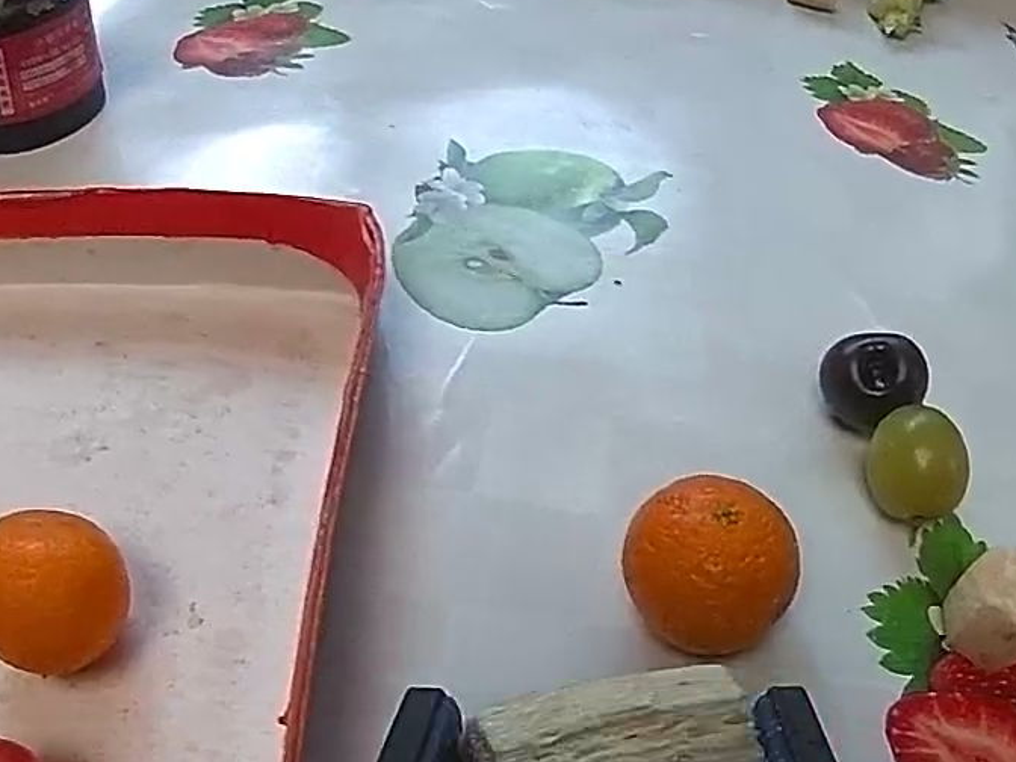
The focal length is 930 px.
Estimate the orange @ [711, 549]'s real width, not how big it looks in the image.
(A) 35 millimeters
(B) 141 millimeters
(C) 71 millimeters
A

If I drew a straight line from the red fruit @ [963, 753] to the orange @ [711, 549], how long would it be?
(A) 74 millimeters
(B) 38 millimeters
A

